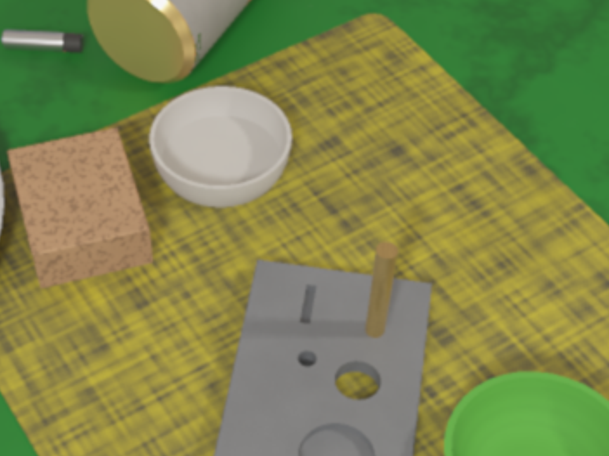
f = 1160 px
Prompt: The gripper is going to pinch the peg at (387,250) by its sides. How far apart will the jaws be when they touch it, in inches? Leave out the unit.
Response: 0.4

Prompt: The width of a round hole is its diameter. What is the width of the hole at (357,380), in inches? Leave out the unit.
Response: 0.8

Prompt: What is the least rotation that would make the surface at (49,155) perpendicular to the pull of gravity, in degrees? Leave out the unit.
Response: 0

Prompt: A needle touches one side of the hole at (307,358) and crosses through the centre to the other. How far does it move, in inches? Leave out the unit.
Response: 0.3

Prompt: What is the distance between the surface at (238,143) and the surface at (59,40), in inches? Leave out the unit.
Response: 4.8

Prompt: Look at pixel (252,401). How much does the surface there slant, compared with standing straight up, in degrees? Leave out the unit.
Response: 90

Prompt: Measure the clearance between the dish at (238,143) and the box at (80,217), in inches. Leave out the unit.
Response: 0.6

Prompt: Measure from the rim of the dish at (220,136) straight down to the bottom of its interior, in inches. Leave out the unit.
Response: 0.6

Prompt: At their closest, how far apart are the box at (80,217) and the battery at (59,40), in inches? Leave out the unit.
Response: 3.4

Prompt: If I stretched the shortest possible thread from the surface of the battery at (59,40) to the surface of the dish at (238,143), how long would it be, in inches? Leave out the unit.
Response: 3.1

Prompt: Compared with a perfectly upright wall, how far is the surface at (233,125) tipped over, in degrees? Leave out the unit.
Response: 88

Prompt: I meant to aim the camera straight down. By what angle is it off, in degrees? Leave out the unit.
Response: 40

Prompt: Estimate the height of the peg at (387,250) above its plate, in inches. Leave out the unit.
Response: 2.3

